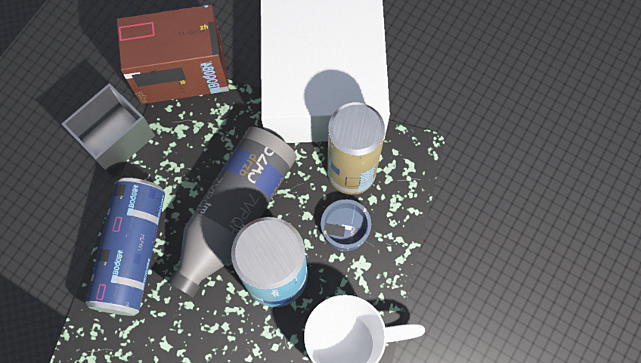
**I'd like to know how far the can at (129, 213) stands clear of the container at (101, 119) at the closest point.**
25 millimetres.

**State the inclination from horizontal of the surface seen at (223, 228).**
21°.

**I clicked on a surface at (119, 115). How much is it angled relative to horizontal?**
0°.

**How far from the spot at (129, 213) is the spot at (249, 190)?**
122 millimetres.

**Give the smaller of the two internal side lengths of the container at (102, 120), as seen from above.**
51 millimetres.

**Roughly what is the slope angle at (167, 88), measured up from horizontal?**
90°.

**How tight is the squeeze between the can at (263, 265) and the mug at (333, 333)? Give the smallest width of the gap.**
29 millimetres.

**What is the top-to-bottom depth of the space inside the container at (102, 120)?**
50 millimetres.

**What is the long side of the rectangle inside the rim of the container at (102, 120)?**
61 millimetres.

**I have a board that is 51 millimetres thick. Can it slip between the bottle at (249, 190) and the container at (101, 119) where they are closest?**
Yes.

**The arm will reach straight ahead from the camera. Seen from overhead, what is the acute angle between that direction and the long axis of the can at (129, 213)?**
9°.

